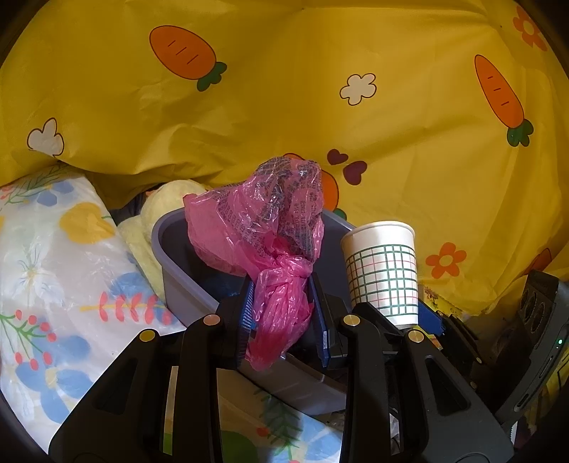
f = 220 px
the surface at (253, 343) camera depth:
0.094m.
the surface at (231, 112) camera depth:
0.390m.
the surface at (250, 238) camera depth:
0.097m.
